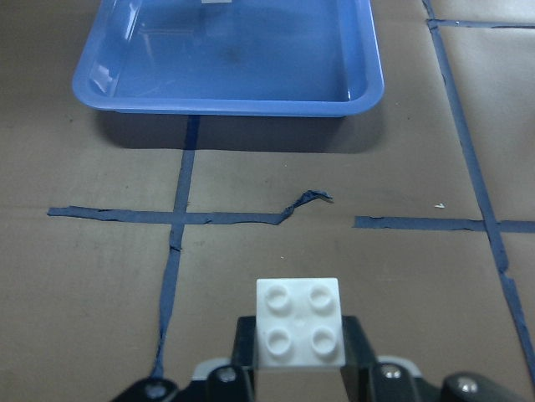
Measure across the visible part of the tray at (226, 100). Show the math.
True span ≈ 26.1 cm
Edge pixels: (80, 58), (379, 58)
Span in the image = 379 - 80 = 299 px
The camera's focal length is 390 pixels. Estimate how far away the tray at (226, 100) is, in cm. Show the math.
Depth = focal length · true span / span in the image = 390 · 26.1 / 299 = 34.0 cm
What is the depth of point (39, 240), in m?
0.288
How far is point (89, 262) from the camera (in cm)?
28.0
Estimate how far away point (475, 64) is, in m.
0.385
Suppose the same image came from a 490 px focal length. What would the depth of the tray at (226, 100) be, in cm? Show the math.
Depth = focal length · true span / span in the image = 490 · 26.1 / 299 = 42.8 cm
